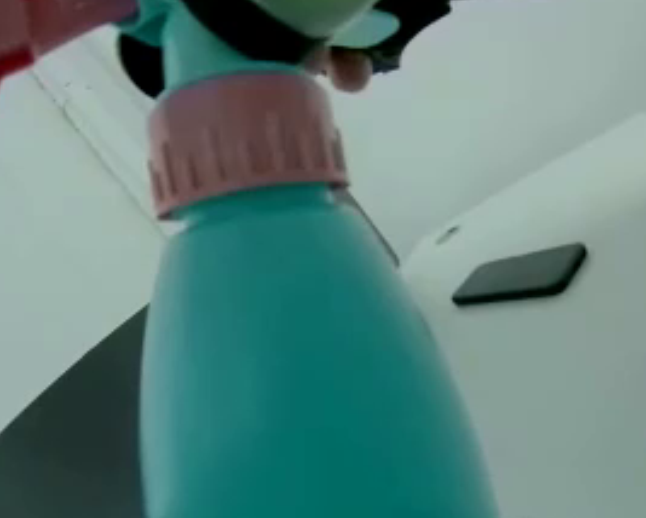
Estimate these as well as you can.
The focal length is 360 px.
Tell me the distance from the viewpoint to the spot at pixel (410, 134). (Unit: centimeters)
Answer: Roughly 83.3 centimeters
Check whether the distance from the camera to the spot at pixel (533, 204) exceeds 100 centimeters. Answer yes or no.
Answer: No
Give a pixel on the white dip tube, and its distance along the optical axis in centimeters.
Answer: No white dip tube in this image
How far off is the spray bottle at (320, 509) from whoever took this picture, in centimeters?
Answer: Roughly 5.3 centimeters
